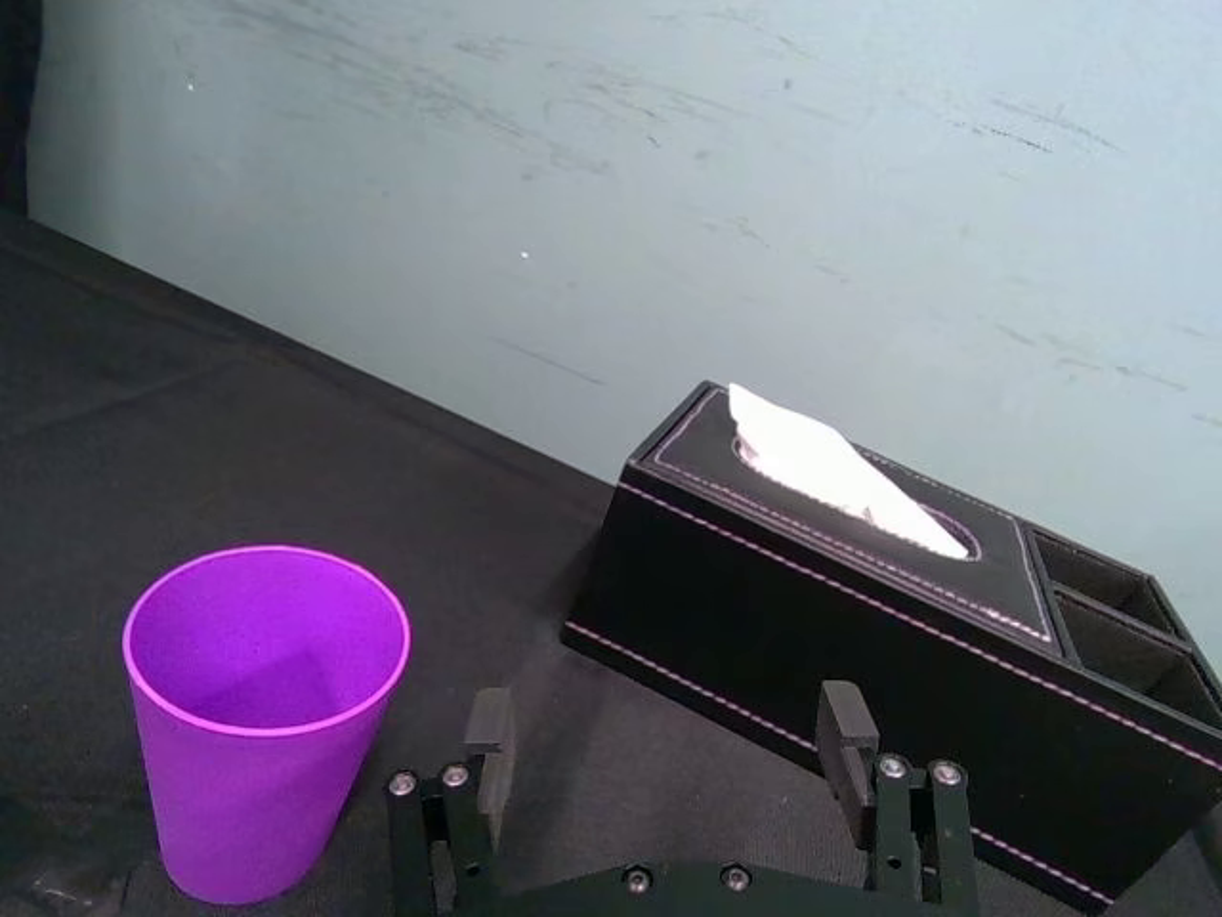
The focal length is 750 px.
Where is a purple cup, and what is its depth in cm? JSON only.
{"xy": [264, 654], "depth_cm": 21.8}
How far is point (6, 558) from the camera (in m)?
0.28
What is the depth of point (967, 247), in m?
0.58
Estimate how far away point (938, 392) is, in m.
0.63
